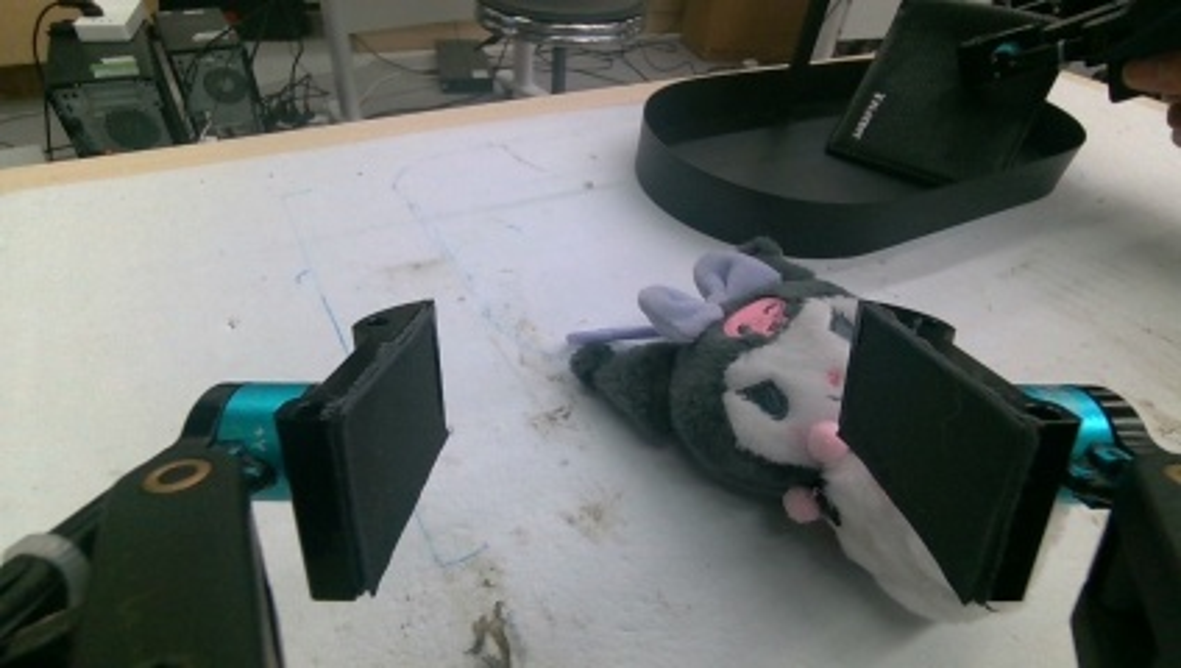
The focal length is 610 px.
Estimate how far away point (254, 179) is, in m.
0.300
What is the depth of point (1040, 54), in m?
0.327
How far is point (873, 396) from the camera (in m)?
0.099
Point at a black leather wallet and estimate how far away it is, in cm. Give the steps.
Pixel: (931, 129)
Opposite edges: (879, 55), (1026, 128)
Size in the image = √((1026 - 879)² + (128 - 55)²) = 164 px
Real size ≈ 9.4 cm
Distance = focal length × real size / size in the image = 610 × 9.4 / 164 = 35.0 cm
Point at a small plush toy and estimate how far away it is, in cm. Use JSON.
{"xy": [731, 385], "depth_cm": 16.4}
